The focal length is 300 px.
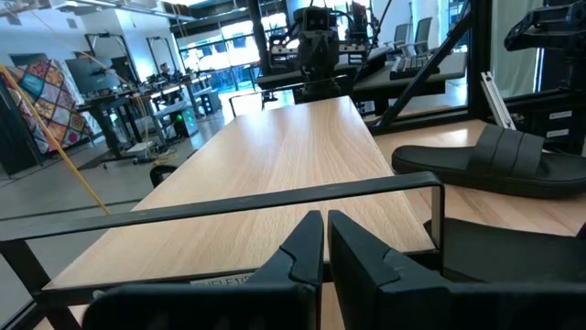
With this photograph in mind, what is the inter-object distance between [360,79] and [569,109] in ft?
2.053

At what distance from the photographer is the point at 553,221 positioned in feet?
1.070

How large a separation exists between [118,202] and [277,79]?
2.623 meters

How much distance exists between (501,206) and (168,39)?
219.20 inches

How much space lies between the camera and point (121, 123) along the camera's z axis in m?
4.385

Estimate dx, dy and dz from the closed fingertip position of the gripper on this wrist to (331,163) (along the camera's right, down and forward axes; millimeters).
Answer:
(21, -23, 148)

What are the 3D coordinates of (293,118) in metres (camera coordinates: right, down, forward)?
(-0.003, -0.074, 0.447)

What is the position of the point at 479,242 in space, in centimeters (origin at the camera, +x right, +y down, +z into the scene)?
(17.6, 7.1, 28.2)

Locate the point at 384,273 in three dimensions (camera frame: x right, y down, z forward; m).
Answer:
(0.019, 0.022, 0.062)

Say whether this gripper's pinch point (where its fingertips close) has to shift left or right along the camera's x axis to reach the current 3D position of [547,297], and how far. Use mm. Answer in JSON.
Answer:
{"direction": "right", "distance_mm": 20}

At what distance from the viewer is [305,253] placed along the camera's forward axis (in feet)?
0.232

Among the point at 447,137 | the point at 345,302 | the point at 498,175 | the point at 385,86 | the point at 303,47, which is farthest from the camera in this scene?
the point at 385,86

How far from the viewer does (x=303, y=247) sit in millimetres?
75

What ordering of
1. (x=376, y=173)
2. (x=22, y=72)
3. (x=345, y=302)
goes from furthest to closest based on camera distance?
(x=22, y=72) → (x=376, y=173) → (x=345, y=302)

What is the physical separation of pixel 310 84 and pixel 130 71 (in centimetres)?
477.8

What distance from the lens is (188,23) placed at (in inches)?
187.07

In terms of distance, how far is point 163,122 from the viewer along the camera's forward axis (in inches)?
190.20

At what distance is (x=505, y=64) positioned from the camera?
325.3cm

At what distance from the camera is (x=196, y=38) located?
4.776 meters

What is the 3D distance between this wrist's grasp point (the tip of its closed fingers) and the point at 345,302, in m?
0.032

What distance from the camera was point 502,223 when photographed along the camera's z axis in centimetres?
33.9

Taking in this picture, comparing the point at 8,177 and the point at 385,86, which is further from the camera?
the point at 8,177

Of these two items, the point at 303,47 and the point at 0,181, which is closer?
the point at 303,47

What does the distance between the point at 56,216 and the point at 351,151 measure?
364.9 cm

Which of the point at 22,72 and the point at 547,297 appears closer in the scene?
the point at 547,297

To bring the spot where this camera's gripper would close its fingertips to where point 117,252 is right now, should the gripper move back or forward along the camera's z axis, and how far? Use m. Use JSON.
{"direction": "forward", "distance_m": 0.057}

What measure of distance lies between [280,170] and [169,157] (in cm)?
418.3
